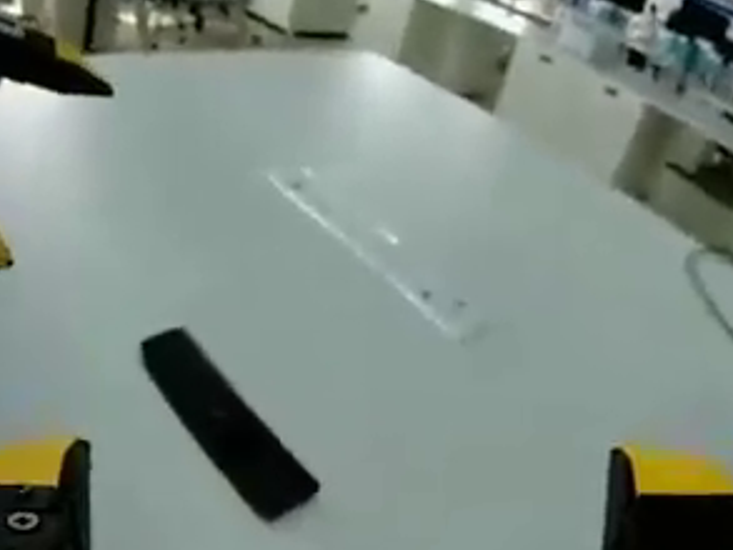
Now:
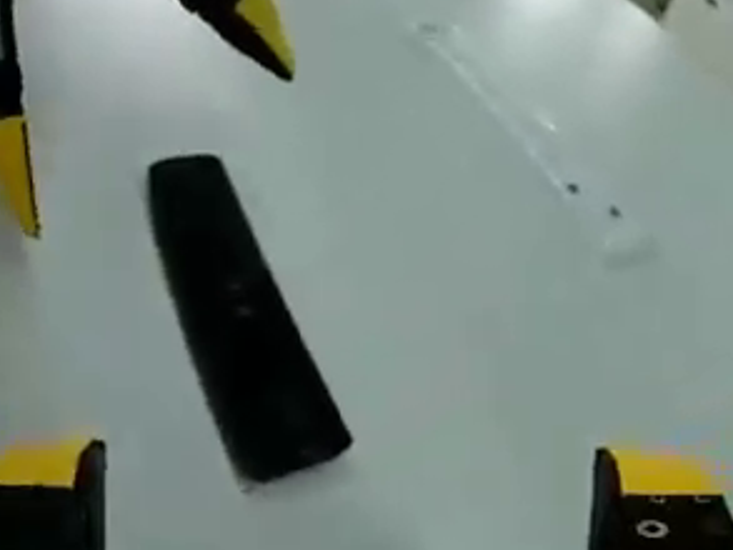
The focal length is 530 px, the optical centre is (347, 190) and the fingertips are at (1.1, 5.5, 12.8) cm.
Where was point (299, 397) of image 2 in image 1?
[270, 458]
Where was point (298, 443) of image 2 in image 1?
[280, 491]
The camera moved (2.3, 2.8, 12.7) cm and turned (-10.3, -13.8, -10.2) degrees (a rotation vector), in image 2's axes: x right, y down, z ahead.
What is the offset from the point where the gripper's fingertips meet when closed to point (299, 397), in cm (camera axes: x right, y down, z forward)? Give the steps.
In image 1: (270, 458)
Lens distortion: too large to triangulate
Estimated depth ~ 17.4 cm
Right of the camera ~ -1.6 cm
Down from the camera ~ 7.2 cm
Offset = (right, down, depth) - fingertips = (-1.6, 7.2, 17.4) - (1.1, 5.5, 12.8) = (-2.7, 1.7, 4.6) cm
Is that point where the fingertips would close? no
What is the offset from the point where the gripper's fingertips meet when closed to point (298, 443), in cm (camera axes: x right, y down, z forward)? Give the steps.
In image 1: (280, 491)
Lens distortion: too large to triangulate
Estimated depth ~ 16.2 cm
Right of the camera ~ -1.6 cm
Down from the camera ~ 8.5 cm
Offset = (right, down, depth) - fingertips = (-1.6, 8.5, 16.2) - (1.1, 5.5, 12.8) = (-2.7, 3.0, 3.4) cm
Is that point where the fingertips would close? no
